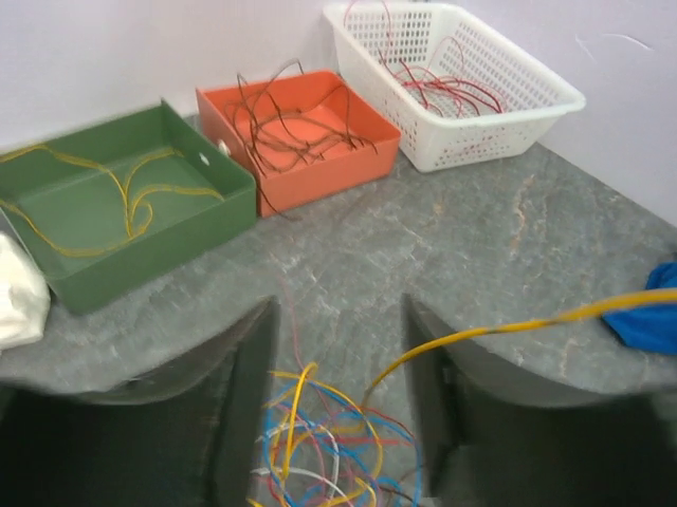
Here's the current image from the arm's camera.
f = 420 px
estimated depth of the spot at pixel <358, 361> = 14.7 inches
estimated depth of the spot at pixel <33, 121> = 19.1 inches
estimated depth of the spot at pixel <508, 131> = 20.8 inches
